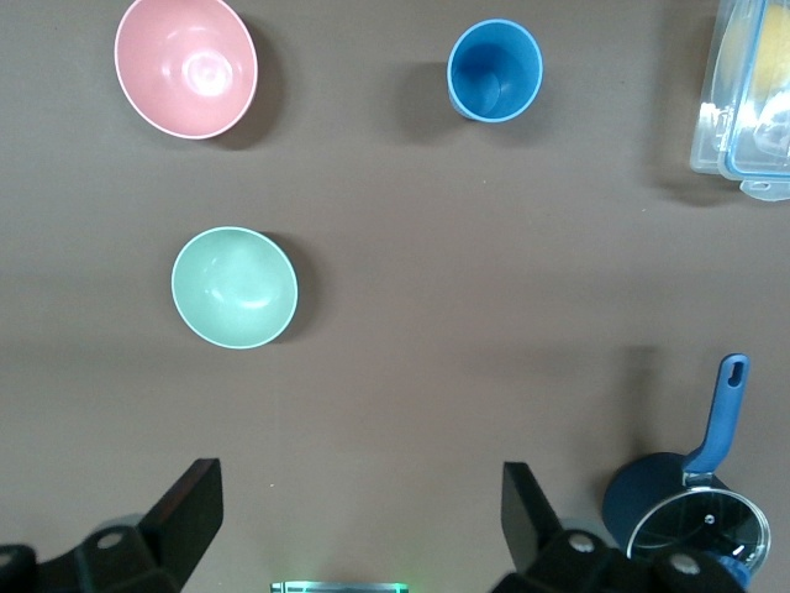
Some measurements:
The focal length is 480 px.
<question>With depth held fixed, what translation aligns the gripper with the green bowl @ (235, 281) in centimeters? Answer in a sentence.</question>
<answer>That's 16 cm to the left and 4 cm up.</answer>
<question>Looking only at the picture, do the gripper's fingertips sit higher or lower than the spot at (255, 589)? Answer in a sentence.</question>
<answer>In the picture, the gripper's fingertips appear higher than the spot at (255, 589).</answer>
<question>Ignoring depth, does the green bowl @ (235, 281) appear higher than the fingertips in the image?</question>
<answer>Yes.</answer>
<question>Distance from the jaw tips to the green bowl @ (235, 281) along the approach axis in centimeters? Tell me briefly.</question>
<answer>34 cm along the approach axis.</answer>
